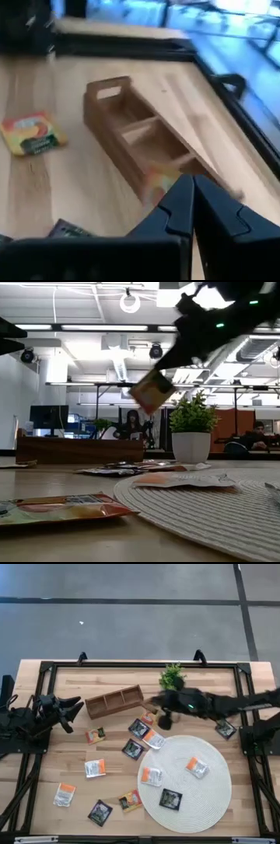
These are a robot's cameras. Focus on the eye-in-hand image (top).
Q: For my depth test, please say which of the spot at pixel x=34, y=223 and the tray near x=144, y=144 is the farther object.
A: The tray near x=144, y=144
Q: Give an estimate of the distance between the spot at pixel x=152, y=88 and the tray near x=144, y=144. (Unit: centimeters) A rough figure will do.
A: 16 centimetres
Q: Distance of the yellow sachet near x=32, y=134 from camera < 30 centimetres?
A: No
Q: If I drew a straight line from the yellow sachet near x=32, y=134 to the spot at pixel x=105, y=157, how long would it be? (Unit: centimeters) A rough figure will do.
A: 10 centimetres
